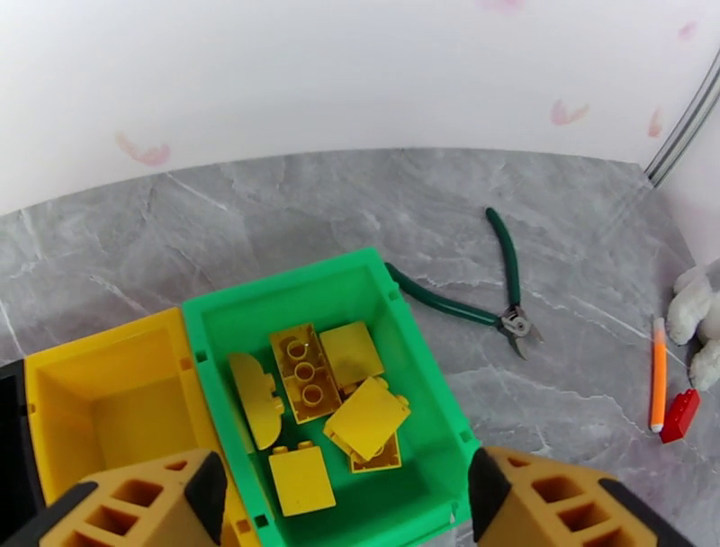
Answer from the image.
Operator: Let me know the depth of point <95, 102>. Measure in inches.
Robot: Point <95, 102> sits about 9.7 inches away.
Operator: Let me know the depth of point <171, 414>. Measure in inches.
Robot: Point <171, 414> sits about 9.2 inches away.
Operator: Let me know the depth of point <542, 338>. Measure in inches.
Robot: Point <542, 338> sits about 11.5 inches away.
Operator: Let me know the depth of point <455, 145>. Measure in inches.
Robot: Point <455, 145> sits about 15.9 inches away.
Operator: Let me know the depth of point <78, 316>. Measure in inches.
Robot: Point <78, 316> sits about 10.2 inches away.
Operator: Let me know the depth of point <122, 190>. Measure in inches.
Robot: Point <122, 190> sits about 12.9 inches away.
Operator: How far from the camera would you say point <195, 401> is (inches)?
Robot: The camera is 6.8 inches from point <195, 401>.
